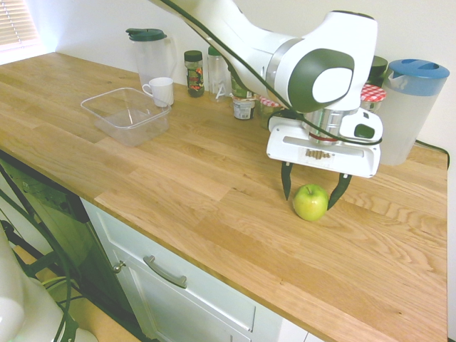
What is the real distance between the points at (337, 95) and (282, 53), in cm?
9.3
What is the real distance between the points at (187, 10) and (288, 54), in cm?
14.9
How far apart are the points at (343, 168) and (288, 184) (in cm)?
11.3
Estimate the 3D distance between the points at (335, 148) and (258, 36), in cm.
22.7
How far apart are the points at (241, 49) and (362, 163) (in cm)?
27.9
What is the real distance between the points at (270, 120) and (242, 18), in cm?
18.7
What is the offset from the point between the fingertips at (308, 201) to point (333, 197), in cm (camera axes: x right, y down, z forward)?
3.7, -1.3, -4.0
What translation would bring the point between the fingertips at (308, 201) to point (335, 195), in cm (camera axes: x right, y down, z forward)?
3.9, -1.6, -4.2
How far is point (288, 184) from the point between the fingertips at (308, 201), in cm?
6.1
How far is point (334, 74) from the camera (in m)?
0.355
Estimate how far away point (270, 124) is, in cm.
52.5
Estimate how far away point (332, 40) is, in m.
0.359
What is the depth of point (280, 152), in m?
0.530
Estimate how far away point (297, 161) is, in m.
0.527
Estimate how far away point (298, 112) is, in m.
0.384
